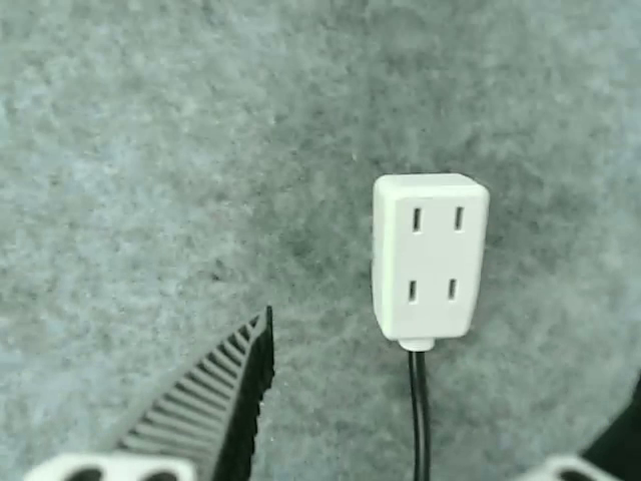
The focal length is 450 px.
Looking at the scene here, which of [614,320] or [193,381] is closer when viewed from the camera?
[193,381]

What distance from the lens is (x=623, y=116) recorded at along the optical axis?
0.133 m

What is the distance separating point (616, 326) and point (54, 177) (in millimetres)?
177

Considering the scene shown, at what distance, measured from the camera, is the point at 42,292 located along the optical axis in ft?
0.435

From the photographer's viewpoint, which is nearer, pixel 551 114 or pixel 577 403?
pixel 551 114

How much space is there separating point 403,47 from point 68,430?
149 millimetres

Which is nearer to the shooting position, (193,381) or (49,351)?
(193,381)

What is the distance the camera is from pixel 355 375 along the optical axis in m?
0.144

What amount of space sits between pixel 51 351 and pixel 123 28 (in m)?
0.094

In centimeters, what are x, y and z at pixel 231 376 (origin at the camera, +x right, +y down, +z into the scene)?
(-1.6, 2.9, 9.3)

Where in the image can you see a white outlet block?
[428, 255]

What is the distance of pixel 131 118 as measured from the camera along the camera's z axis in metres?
0.125

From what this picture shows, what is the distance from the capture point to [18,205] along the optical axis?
12.8cm

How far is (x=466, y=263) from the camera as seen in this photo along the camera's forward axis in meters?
0.121

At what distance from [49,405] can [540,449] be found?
0.160 metres

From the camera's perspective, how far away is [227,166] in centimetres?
12.9

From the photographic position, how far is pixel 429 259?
0.120 meters

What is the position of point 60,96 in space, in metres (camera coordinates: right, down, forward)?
(-0.067, -0.037, 0.123)
